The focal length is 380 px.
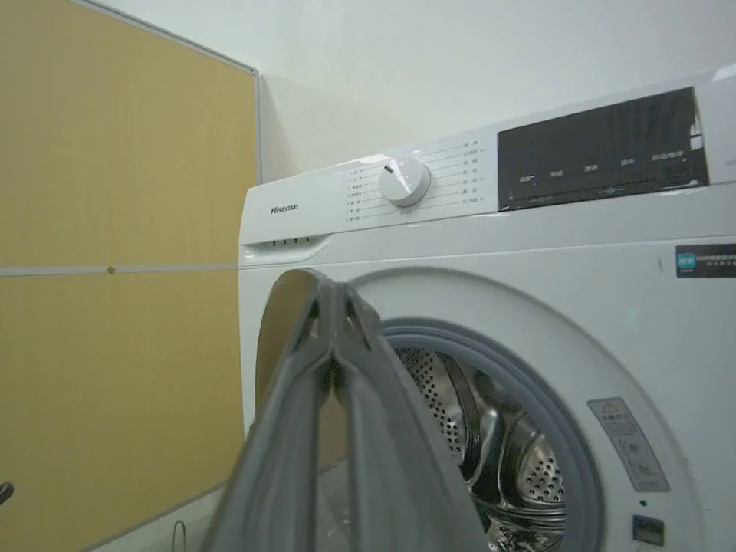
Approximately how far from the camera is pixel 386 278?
18.81 inches

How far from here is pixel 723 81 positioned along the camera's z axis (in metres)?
0.27

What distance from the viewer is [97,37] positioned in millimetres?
901

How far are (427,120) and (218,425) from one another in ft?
3.60

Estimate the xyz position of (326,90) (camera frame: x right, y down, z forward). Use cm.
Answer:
(-13.1, -58.9, 117.2)

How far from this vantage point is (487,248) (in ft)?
1.28

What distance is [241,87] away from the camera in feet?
4.19

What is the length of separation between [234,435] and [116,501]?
1.204 ft

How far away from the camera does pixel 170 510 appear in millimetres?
1012

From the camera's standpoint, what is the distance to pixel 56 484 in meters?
0.80

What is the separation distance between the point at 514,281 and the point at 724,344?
0.509 ft

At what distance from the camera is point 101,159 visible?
903 mm

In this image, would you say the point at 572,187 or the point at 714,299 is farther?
the point at 572,187

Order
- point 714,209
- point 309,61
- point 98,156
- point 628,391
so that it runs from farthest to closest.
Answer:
point 309,61, point 98,156, point 628,391, point 714,209

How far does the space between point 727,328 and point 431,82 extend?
0.90 meters

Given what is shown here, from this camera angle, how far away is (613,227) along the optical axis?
333 mm

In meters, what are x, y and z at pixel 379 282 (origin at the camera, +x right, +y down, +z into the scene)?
(0.014, 0.008, 0.482)

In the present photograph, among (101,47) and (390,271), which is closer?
(390,271)

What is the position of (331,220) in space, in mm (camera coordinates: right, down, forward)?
(-52, -78, 524)

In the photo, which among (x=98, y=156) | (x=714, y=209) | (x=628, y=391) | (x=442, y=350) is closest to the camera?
(x=714, y=209)

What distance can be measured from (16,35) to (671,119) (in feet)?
4.03

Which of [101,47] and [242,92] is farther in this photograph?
[242,92]

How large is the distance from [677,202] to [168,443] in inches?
47.60
